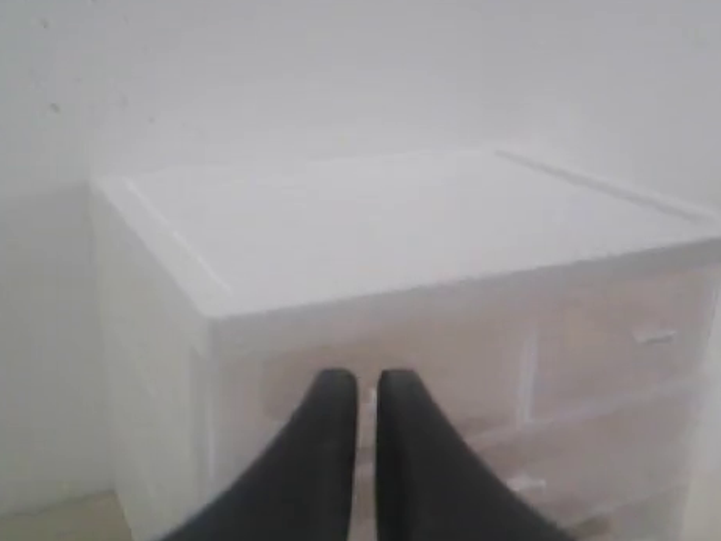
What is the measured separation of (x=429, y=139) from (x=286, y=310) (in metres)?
0.266

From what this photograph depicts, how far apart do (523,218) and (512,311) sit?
83 mm

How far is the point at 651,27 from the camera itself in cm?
61.5

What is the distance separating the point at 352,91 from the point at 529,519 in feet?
1.526

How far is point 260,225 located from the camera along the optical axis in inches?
17.16

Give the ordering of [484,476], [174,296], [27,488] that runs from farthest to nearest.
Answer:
[27,488] → [174,296] → [484,476]

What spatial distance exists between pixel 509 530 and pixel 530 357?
1.174ft

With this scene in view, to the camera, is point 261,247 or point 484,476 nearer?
point 484,476

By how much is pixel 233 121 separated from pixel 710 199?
0.475m

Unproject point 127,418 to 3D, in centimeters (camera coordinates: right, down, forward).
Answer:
(-13.8, 8.8, 46.7)

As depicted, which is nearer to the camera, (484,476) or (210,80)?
(484,476)

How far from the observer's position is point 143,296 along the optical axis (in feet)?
1.314

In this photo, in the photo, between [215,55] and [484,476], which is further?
[215,55]

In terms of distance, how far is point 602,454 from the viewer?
0.474 m

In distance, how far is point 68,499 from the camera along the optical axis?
530 mm

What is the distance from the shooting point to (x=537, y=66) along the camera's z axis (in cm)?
57.7

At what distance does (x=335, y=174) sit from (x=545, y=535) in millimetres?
473

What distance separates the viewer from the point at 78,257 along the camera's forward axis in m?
0.467

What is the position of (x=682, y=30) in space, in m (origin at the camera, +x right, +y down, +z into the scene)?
(0.268, -0.200, 0.632)

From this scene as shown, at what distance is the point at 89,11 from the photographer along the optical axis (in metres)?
0.423

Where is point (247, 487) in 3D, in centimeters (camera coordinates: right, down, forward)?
(-1.2, 2.2, 8.1)

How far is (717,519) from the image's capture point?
568 millimetres

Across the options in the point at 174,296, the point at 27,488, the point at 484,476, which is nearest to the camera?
the point at 484,476
